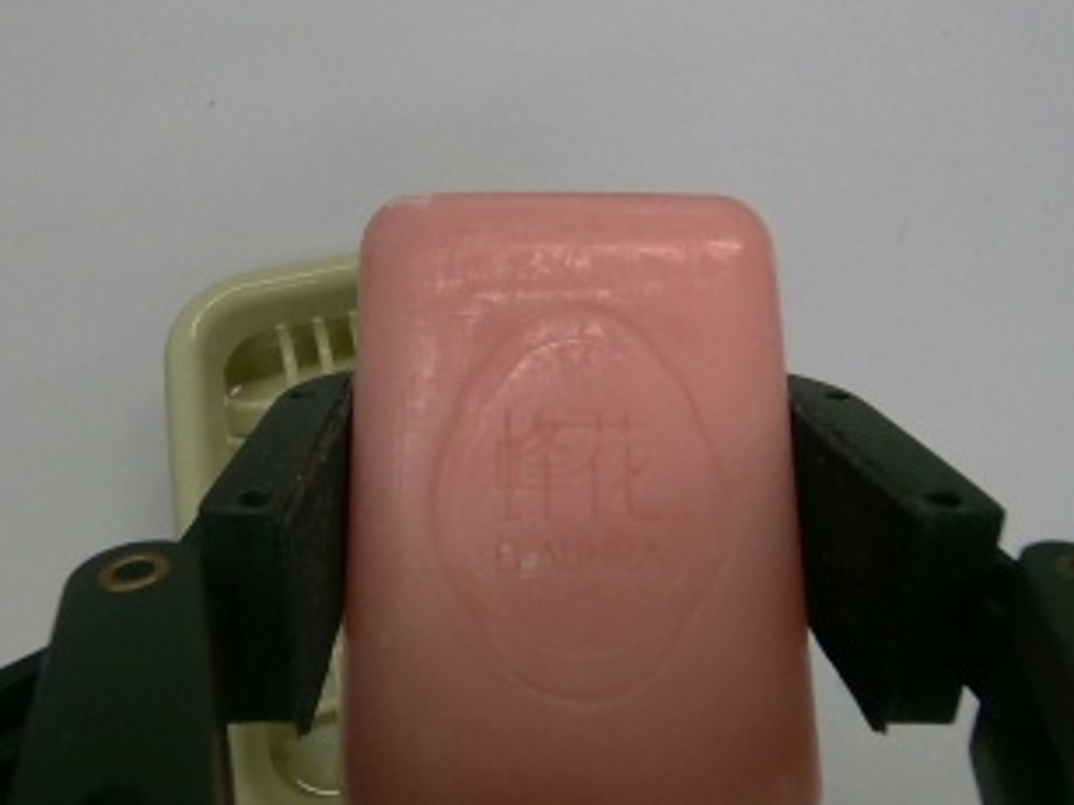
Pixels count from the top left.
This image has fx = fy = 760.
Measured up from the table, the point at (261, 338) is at 20 millimetres.
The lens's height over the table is 184 millimetres.
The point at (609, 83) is 0 millimetres above the table.
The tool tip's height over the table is 77 millimetres.
